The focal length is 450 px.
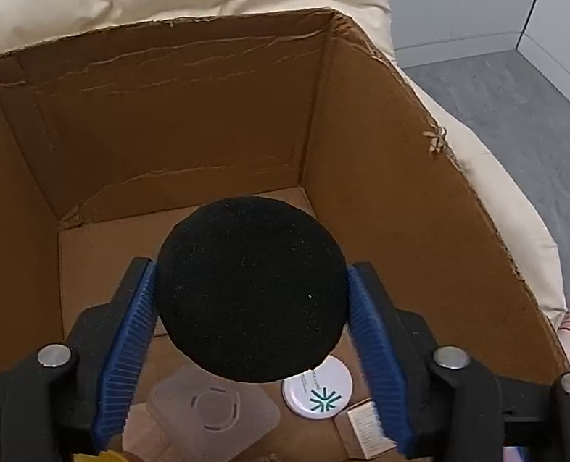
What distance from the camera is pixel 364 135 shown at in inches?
12.46

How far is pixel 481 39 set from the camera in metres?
1.304

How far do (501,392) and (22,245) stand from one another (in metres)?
0.326

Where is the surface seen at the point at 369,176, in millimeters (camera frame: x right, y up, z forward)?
(63, 39, 324)

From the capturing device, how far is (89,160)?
1.190ft

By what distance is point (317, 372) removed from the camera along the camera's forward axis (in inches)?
13.97

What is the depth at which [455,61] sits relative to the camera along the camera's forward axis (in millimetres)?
1325

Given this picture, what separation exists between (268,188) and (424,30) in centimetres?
99.8

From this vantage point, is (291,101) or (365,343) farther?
(291,101)

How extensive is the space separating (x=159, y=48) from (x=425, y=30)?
44.31 inches

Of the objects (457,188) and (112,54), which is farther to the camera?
(112,54)

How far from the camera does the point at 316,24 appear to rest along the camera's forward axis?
307 mm

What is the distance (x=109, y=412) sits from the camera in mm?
72

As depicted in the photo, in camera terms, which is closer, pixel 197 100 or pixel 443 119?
pixel 197 100

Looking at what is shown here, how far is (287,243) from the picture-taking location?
0.121m

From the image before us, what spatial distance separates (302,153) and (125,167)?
6.75 inches

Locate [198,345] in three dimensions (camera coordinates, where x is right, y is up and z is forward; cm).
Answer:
(-2.2, -3.0, 11.3)

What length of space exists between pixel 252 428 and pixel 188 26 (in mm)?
296

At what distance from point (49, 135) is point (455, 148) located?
1.150ft

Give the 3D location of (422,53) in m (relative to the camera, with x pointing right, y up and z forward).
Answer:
(0.438, 0.534, 1.262)

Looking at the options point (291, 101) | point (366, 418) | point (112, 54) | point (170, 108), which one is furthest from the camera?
point (291, 101)

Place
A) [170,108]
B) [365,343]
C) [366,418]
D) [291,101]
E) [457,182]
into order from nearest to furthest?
[365,343] → [457,182] → [366,418] → [170,108] → [291,101]

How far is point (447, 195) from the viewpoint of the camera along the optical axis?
0.784 ft
